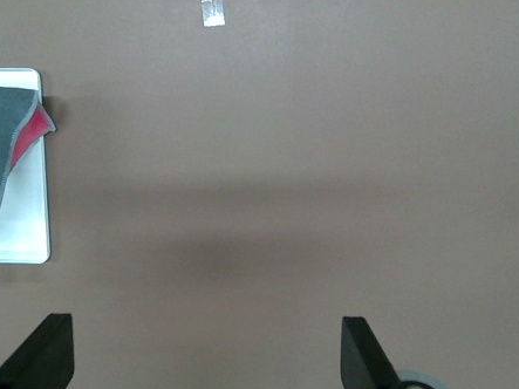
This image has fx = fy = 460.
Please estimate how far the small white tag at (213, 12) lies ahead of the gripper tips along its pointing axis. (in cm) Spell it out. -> thirty-eight centimetres
